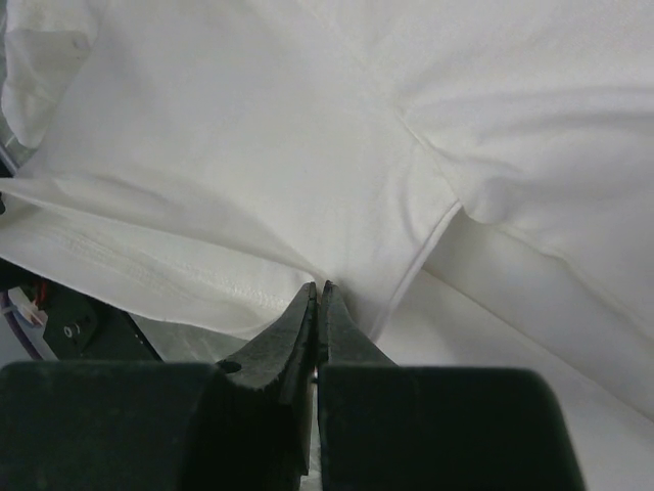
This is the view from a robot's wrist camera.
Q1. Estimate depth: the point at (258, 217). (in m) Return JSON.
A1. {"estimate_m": 0.167}

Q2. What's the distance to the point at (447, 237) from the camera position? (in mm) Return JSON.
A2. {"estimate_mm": 166}

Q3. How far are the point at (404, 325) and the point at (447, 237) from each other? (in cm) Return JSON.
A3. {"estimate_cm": 4.8}

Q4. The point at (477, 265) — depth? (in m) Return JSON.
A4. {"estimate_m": 0.162}

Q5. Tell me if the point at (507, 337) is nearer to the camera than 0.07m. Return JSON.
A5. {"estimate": false}

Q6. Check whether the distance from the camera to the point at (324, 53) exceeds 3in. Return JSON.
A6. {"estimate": true}

